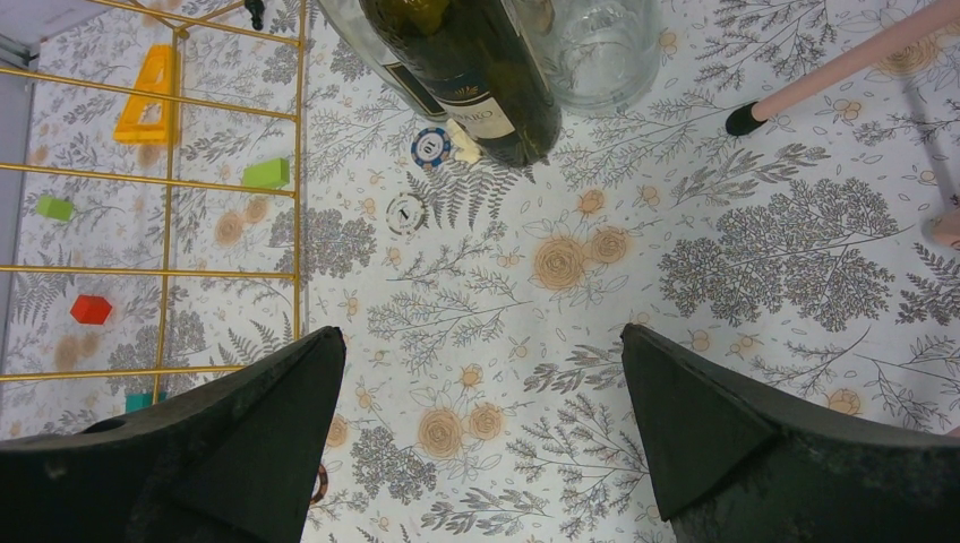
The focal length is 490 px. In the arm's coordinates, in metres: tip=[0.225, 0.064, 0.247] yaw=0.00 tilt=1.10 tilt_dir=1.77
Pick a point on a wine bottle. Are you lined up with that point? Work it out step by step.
Wine bottle: pixel (454, 40)
Going straight down, the gripper lands at: (598, 355)
Offset right in the image ~ -0.045 m
Offset up in the image ~ 0.166 m
Image right, in the arm's axes = (cos(yaw), sin(yaw)) = (cos(0.00), sin(0.00)) = (1.000, 0.000)
Image up, in the arm's axes = (-sin(yaw), cos(yaw)) = (0.000, 1.000)
Move = offset right * image right + offset up * image up = -0.045 * (1.000, 0.000) + 0.166 * (0.000, 1.000) = (-0.045, 0.166) m
New position = tip + move = (0.225, 0.064) + (-0.045, 0.166) = (0.180, 0.230) m
Distance to move = sqrt((-0.045)**2 + 0.166**2) = 0.172 m
Lined up (within 0.02 m)? 0.172 >= 0.02, so no
